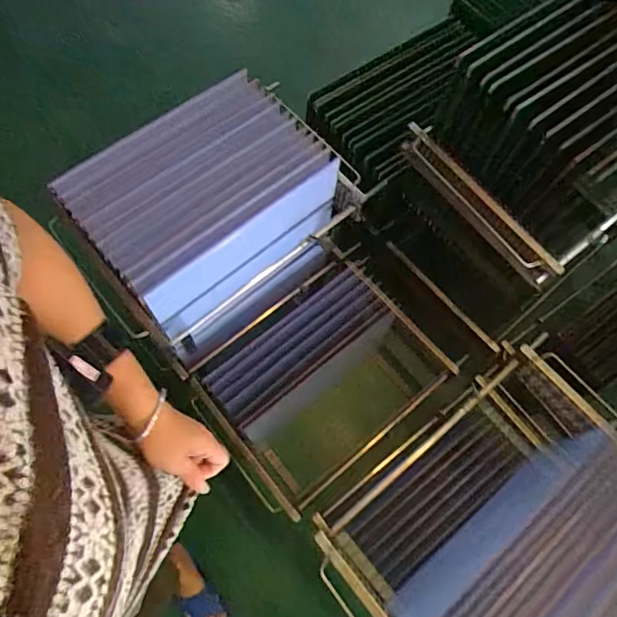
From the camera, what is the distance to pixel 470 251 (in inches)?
48.22

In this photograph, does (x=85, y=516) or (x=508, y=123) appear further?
(x=508, y=123)

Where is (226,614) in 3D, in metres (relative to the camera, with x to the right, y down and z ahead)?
(-0.199, 0.743, 1.190)

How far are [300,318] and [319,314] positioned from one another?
0.154ft

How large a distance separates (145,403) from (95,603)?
0.786 feet

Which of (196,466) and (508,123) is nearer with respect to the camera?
(196,466)

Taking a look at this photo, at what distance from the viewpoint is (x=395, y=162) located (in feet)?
3.80

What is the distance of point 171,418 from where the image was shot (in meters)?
0.52

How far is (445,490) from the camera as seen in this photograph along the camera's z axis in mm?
1088

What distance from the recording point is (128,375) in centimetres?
47.3

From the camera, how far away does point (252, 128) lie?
0.99 meters

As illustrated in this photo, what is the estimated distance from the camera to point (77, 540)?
0.818ft

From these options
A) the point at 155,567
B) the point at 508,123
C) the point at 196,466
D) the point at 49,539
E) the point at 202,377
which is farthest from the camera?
the point at 202,377

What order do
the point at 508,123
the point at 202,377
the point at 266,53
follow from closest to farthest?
the point at 508,123
the point at 202,377
the point at 266,53

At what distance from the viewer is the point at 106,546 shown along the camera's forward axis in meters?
0.27

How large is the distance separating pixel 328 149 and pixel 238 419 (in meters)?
0.63

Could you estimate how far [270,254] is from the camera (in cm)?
108.6

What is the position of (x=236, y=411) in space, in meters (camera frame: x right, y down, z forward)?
(-0.166, 0.238, 1.135)

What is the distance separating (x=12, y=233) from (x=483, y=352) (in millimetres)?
1168

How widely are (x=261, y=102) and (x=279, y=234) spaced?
0.27 m

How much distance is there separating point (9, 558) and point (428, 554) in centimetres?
96.5

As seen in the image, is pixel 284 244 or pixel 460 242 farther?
pixel 460 242

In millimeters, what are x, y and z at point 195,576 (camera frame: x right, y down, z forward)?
(-276, 658, 1203)
